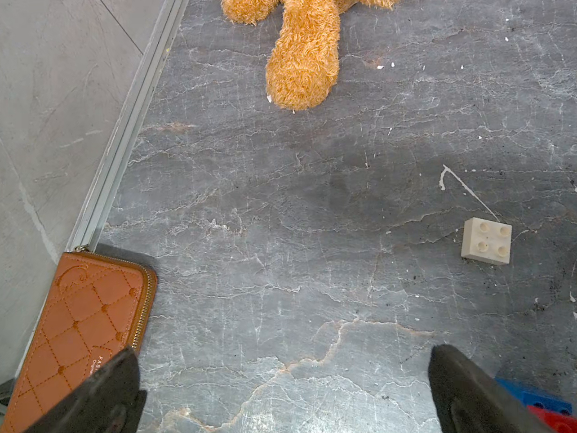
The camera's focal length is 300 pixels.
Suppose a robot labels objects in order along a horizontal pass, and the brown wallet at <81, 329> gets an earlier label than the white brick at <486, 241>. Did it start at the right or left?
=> left
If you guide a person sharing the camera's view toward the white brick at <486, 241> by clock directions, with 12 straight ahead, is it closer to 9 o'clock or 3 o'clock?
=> 3 o'clock
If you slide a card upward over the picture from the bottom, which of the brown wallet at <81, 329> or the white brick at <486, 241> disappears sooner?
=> the brown wallet
